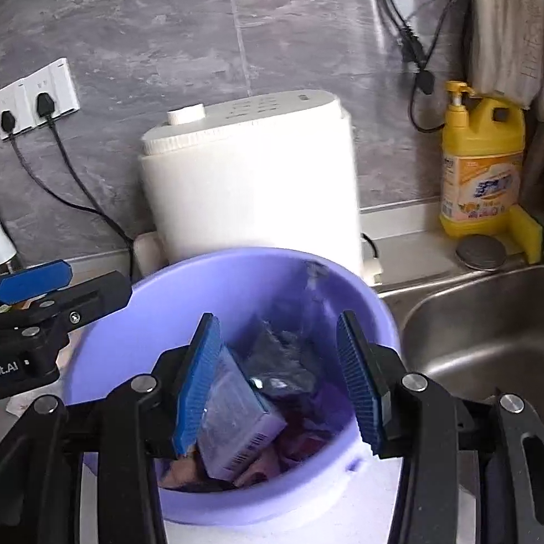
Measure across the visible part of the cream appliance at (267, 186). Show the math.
Real size ≈ 18.5 cm
Edges: (147, 196), (356, 179)
Size in pixels = √((356 − 147)² + (196 − 179)²) = 210 px
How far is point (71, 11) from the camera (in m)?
0.36
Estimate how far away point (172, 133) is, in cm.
27.0
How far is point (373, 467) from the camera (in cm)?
23.0
